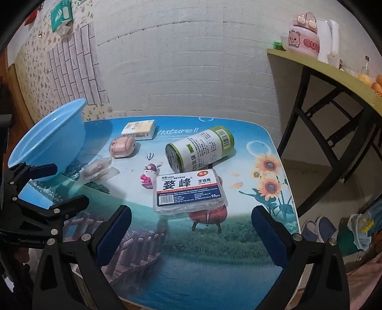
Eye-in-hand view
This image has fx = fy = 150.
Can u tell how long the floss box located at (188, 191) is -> 79 mm
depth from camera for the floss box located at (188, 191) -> 161 mm
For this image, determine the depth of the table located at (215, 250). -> 134 mm
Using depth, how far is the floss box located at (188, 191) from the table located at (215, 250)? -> 73 mm
